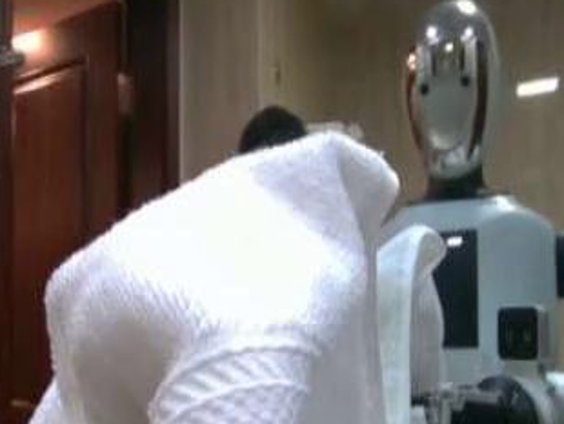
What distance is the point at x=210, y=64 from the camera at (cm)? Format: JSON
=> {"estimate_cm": 207.8}
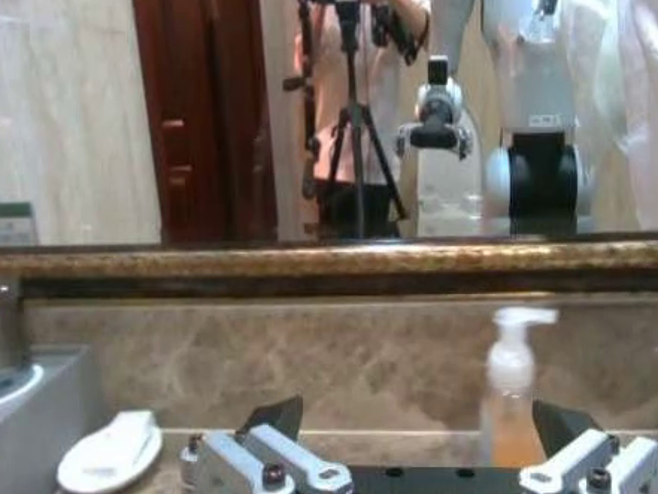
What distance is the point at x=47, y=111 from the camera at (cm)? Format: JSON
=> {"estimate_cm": 93.7}
